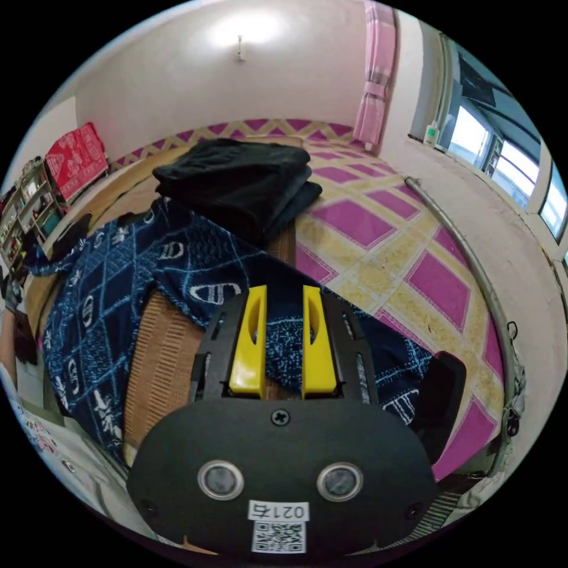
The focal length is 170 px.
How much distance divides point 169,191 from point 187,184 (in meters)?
0.079

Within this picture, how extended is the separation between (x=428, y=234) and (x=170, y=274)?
2.514 ft

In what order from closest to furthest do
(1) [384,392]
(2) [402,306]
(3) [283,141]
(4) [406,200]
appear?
(1) [384,392] < (2) [402,306] < (4) [406,200] < (3) [283,141]

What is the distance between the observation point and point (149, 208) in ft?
1.430

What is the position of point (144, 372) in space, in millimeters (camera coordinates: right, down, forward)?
(-235, 141, 200)

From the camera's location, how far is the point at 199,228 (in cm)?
31.2

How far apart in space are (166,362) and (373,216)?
2.072 ft

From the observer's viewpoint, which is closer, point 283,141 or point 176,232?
point 176,232

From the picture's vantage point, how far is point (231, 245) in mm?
286

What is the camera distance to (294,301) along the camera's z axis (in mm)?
277

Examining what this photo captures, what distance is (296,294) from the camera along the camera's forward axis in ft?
0.915

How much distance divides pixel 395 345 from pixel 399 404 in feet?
0.320

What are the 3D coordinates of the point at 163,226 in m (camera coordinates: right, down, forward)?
(-0.342, -0.171, 0.379)

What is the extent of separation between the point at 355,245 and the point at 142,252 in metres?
0.544

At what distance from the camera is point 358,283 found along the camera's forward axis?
0.318 meters

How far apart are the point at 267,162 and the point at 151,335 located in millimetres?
408

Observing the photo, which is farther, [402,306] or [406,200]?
[406,200]

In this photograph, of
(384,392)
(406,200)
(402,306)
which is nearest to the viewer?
(384,392)

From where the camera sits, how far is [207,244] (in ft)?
1.041

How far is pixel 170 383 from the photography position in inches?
7.79

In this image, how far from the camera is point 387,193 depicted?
23.11 inches

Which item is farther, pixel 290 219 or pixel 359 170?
pixel 359 170

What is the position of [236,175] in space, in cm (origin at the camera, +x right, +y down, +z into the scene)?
(-10.0, -23.3, 29.5)
